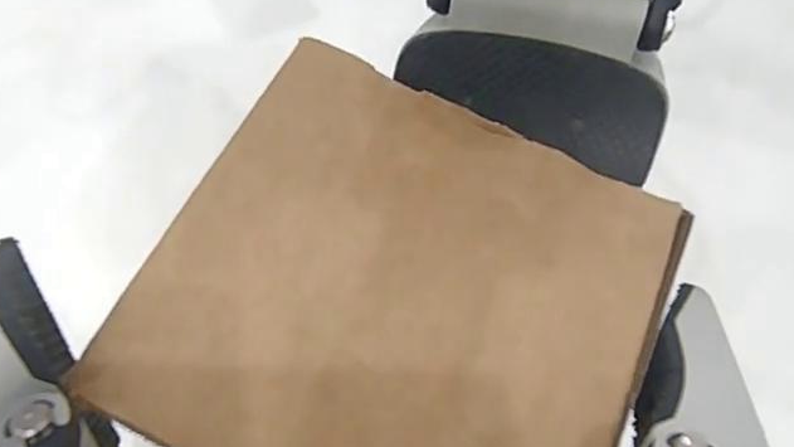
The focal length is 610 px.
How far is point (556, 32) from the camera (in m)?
0.121
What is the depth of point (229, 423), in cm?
8.7
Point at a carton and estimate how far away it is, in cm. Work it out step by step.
Pixel: (380, 338)
Endpoints: (172, 224), (622, 429)
Apparent span = sqrt((622 - 172)^2 + (429 - 224)^2) = 494 px
Physical span ≈ 8.0 cm
Distance = focal length * physical span / apparent span = 610 * 8.0 / 494 = 9.9 cm
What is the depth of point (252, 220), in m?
0.099
